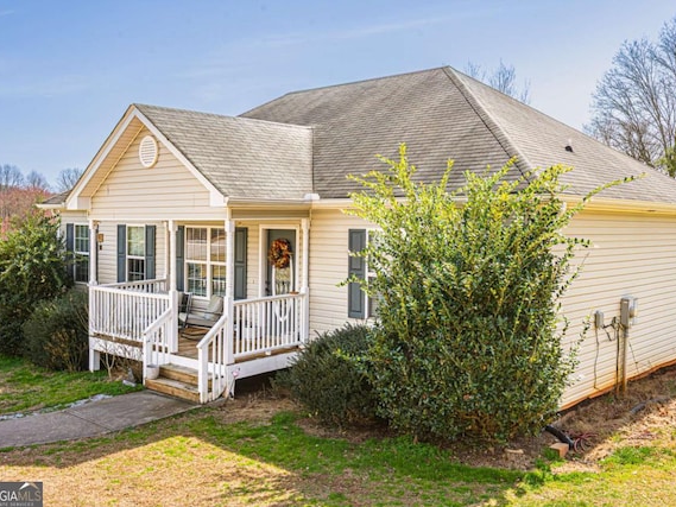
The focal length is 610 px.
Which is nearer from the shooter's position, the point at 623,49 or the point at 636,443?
the point at 636,443

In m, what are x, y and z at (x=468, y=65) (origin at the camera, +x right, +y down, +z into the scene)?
(7.51, -10.78, 35.05)

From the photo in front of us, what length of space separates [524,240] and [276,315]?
4788 mm

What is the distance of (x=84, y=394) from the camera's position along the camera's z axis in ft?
33.2

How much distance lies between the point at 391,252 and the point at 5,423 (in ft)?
19.2

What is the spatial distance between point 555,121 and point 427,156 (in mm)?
5343

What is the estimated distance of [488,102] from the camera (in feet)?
38.6

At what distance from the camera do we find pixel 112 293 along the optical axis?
11.5 meters

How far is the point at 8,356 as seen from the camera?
1352cm

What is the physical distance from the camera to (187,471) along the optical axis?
6.71 metres

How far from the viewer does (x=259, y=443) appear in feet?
24.8

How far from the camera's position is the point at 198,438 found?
7796 millimetres

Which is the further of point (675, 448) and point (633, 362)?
point (633, 362)

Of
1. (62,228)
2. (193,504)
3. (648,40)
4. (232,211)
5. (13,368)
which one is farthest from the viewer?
(648,40)

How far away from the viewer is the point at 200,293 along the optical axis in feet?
42.3

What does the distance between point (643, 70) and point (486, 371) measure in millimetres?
28103

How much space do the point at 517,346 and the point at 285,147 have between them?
6.73 m

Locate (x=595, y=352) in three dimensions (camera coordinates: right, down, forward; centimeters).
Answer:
(410, 157, 968)

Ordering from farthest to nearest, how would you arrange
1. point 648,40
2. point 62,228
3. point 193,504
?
point 648,40
point 62,228
point 193,504

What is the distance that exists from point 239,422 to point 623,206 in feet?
22.0

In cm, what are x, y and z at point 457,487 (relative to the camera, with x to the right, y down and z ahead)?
(122, 238, 621)

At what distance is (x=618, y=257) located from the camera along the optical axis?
1012 cm

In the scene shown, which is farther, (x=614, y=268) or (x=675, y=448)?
(x=614, y=268)
